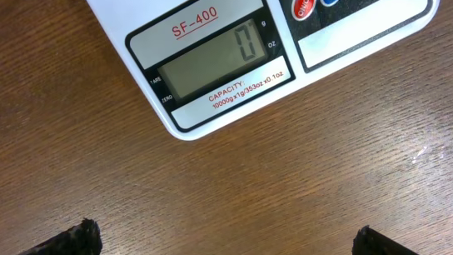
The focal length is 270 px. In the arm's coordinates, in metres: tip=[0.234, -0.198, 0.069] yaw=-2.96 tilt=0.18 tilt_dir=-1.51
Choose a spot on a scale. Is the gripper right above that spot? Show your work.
Scale: at (221, 52)
Going straight down, the gripper lands at: (227, 162)
Gap right in the picture: about -0.004 m
Gap up in the picture: about 0.066 m
Picture right, in the arm's axes = (cos(yaw), sin(yaw)) = (cos(-2.96), sin(-2.96)) = (-0.984, -0.181)
Picture up, in the arm's axes = (-sin(yaw), cos(yaw)) = (0.181, -0.984)
Move = gap right * picture right + gap up * picture up = -0.004 * (-0.984, -0.181) + 0.066 * (0.181, -0.984) = (0.016, -0.064) m
Goal = tip + move = (0.234, -0.198) + (0.016, -0.064) = (0.250, -0.262) m
Distance to move = sqrt(0.016^2 + (-0.064)^2) = 0.066 m
Lined up (within 0.02 m)? 0.066 >= 0.02, so no
